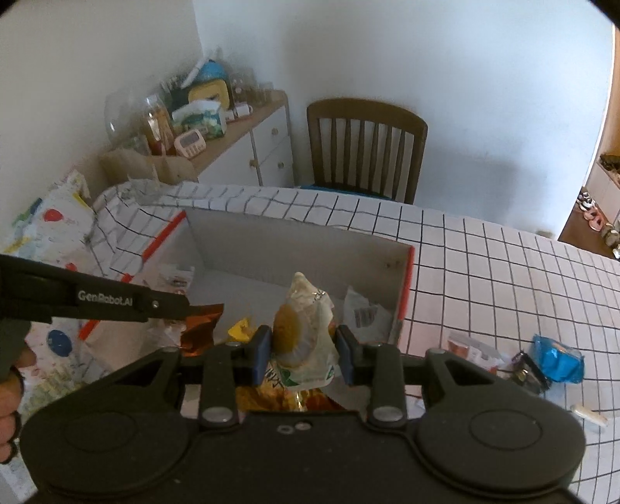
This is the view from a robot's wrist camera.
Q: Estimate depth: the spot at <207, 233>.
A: about 0.349 m
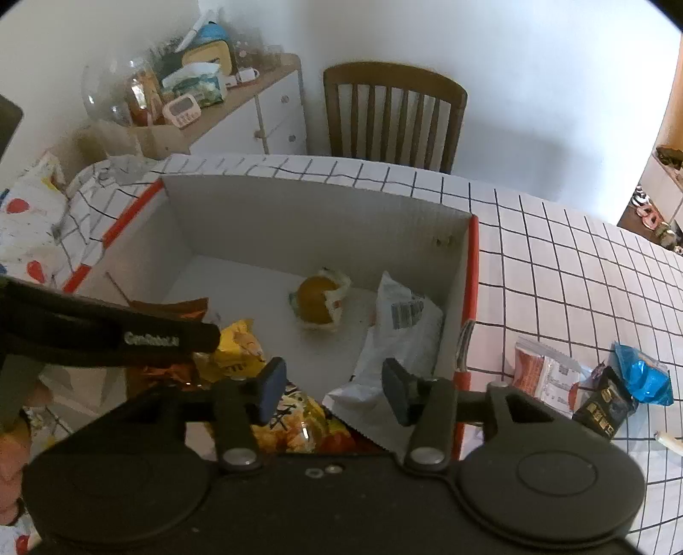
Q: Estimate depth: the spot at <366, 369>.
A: about 0.230 m
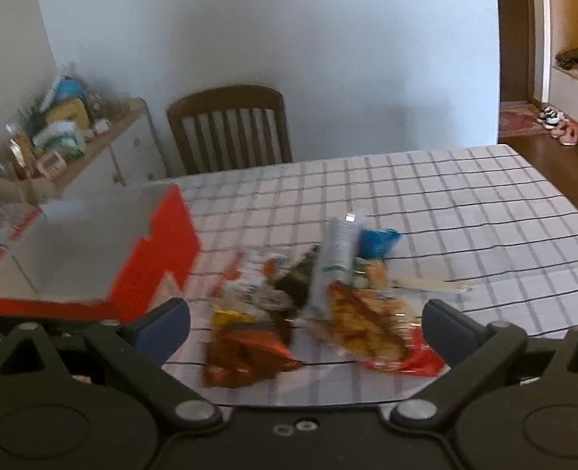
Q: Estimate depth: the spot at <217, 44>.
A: about 1.109 m
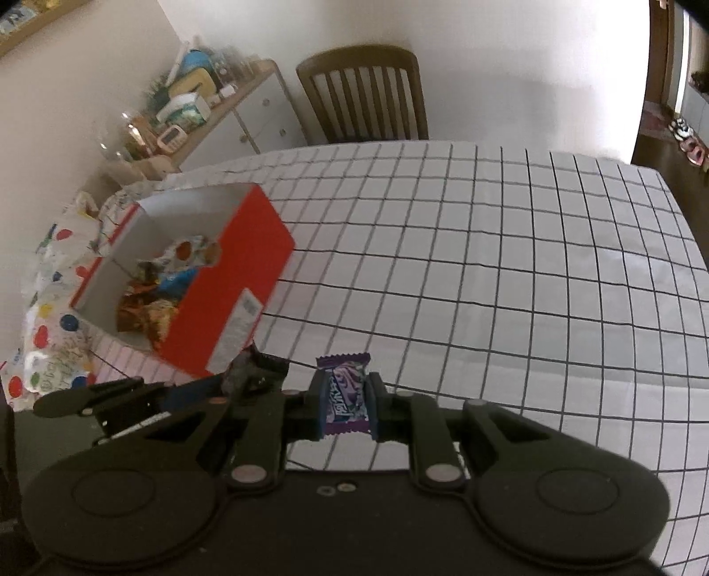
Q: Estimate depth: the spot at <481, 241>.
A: about 0.335 m
